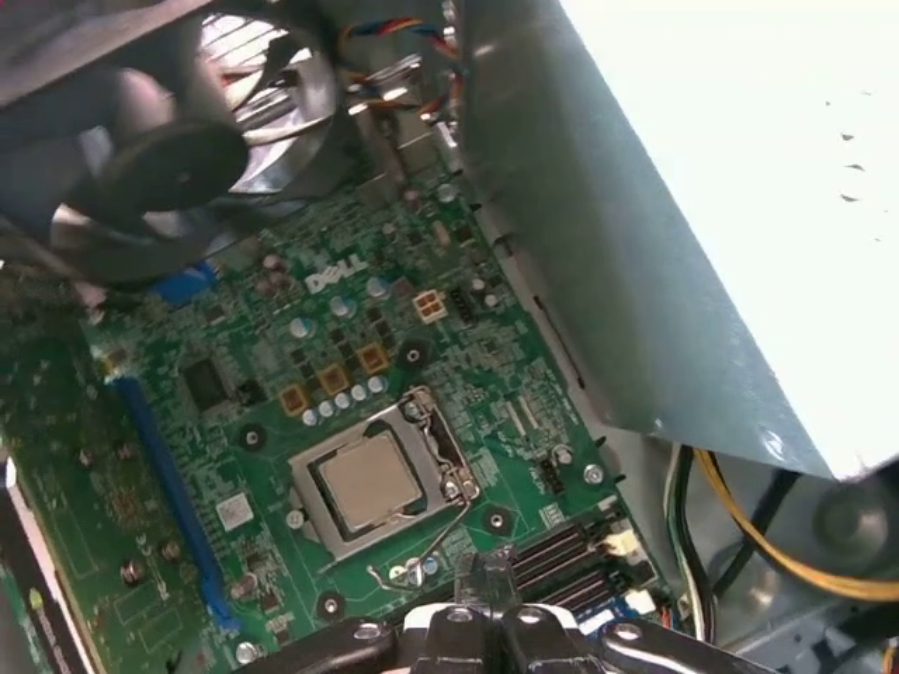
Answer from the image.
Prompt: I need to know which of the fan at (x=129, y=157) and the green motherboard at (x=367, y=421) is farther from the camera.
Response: the green motherboard

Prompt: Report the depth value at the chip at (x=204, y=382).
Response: 23 centimeters

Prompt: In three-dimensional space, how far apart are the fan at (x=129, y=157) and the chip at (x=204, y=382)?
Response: 13 centimeters

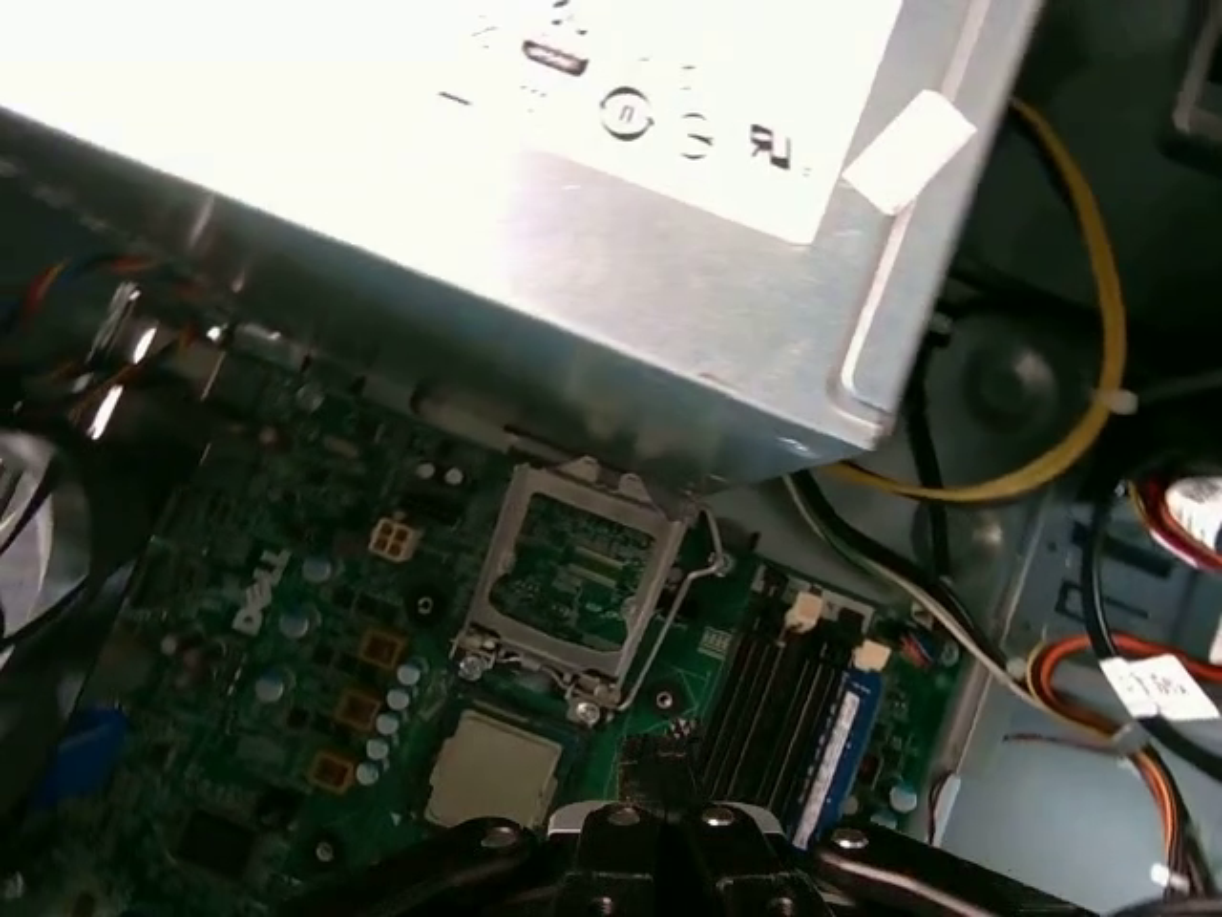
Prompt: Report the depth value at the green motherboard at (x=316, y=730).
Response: 22 centimeters

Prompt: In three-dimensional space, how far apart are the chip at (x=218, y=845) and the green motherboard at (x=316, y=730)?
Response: 4 centimeters

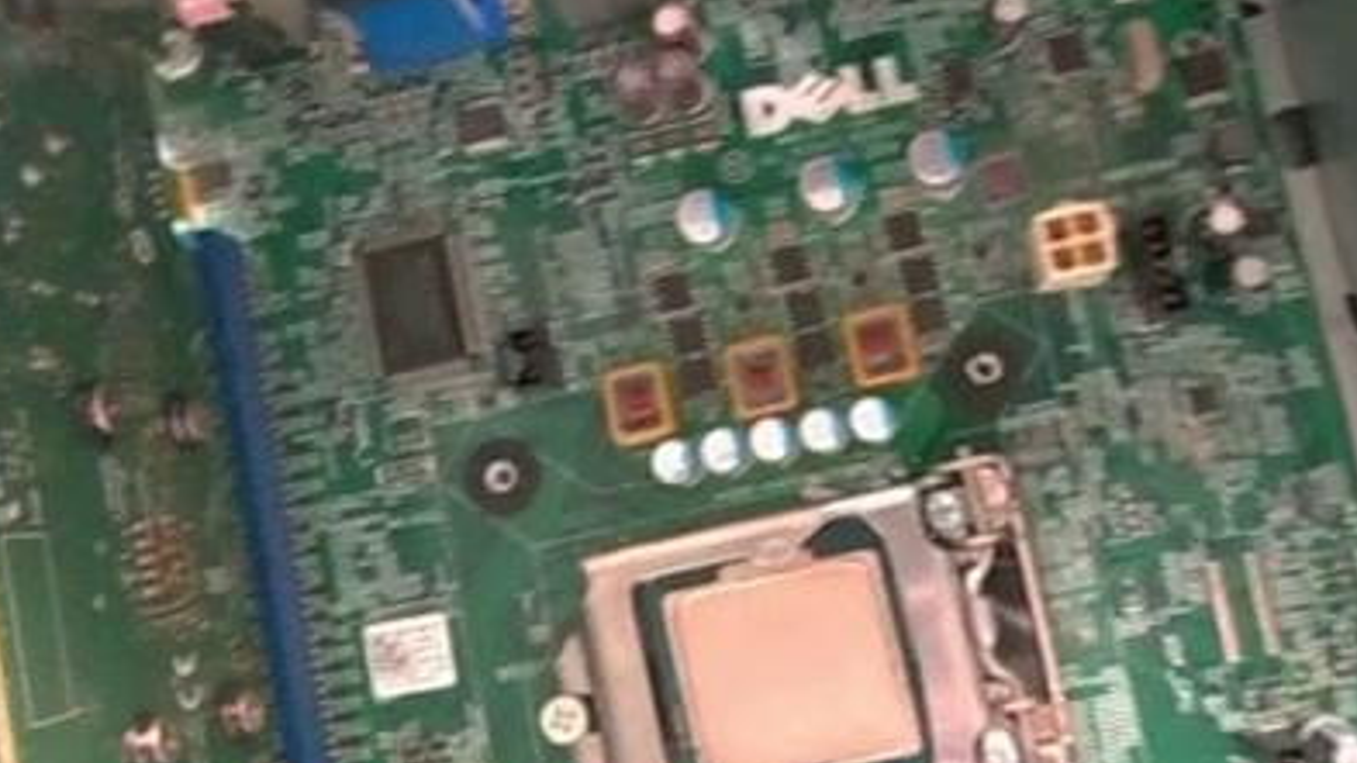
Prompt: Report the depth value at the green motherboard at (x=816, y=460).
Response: 21 centimeters

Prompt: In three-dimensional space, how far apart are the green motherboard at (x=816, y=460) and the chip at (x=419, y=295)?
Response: 7 centimeters

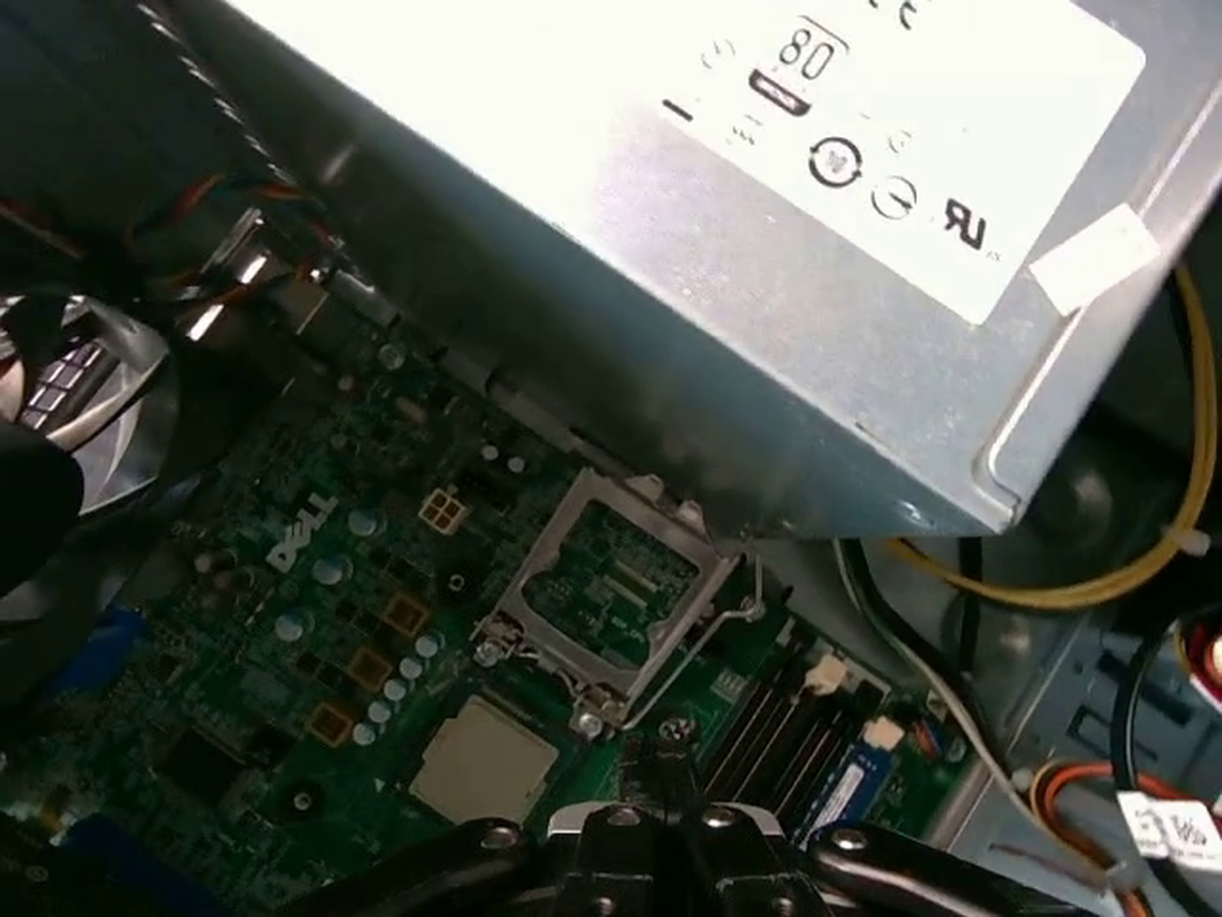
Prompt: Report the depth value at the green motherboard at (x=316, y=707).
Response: 21 centimeters

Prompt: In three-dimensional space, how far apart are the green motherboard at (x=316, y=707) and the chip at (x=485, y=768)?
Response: 5 centimeters

